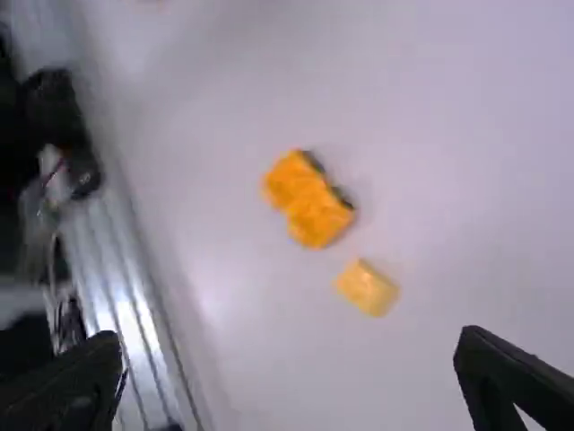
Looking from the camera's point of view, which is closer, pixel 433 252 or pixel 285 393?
pixel 433 252

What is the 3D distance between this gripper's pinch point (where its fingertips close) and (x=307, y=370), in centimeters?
28.5

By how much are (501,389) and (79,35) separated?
68.7cm

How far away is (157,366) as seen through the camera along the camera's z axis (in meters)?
0.427

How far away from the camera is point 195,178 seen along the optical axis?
43.6 cm

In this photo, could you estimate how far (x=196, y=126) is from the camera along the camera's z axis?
44.0cm

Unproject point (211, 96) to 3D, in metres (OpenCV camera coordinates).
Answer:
(-0.095, -0.151, 0.432)

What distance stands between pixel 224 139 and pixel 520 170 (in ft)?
0.990

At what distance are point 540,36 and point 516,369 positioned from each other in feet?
1.031

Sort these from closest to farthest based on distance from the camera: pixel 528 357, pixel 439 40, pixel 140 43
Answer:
pixel 528 357
pixel 439 40
pixel 140 43

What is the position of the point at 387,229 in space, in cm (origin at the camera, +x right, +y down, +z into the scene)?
(9.2, 0.9, 32.6)

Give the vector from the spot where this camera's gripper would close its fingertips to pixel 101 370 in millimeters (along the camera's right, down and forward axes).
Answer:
(-46, 2, -10)

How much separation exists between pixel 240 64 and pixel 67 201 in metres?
0.318

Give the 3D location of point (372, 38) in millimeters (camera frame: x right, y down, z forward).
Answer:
(83, -178, 342)

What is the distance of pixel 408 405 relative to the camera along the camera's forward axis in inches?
12.13

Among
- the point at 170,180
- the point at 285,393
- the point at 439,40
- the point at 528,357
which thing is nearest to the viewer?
the point at 528,357

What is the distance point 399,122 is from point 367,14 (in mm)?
117

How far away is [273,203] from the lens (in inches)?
13.89

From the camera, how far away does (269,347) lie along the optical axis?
375 millimetres

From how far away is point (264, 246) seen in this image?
38.6 cm

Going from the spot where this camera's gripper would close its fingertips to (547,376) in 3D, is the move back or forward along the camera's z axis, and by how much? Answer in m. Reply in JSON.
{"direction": "back", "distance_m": 0.030}

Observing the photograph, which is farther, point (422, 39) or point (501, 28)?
point (422, 39)

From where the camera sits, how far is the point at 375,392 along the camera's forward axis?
32.2 cm

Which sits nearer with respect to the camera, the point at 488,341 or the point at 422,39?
the point at 488,341

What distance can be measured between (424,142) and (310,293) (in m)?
0.180

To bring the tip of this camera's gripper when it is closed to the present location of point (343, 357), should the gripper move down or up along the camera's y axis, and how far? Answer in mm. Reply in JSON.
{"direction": "down", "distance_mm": 98}

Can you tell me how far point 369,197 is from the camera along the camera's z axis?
0.336 m
